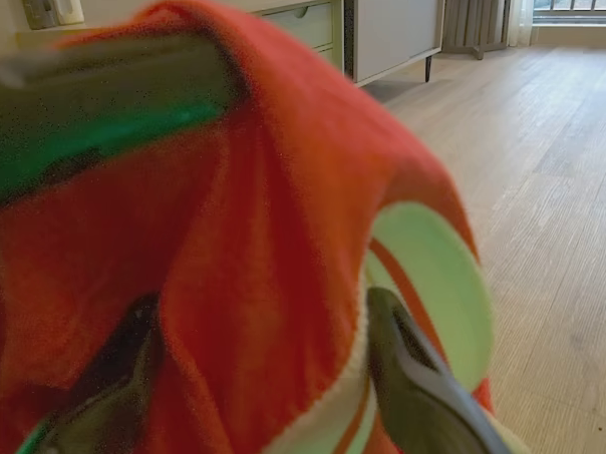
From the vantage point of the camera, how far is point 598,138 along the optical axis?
1.849 metres

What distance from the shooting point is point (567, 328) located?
36.42 inches

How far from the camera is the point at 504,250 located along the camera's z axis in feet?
3.854

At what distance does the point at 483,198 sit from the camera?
1434 millimetres

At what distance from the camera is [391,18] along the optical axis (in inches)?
87.40

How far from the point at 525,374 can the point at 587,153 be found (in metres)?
1.152

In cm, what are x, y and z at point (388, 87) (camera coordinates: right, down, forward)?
(45.4, -74.1, 270.7)

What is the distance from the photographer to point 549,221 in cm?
129.6

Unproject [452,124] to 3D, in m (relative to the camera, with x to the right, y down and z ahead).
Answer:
(0.606, -0.413, 2.081)

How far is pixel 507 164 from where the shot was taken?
1.658 m

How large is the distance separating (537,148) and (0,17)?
5.612 feet

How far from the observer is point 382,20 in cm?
213.8

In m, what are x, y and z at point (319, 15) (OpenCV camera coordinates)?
(0.057, -0.750, 1.775)

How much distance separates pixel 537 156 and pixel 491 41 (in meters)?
2.117

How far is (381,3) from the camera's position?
209.7cm
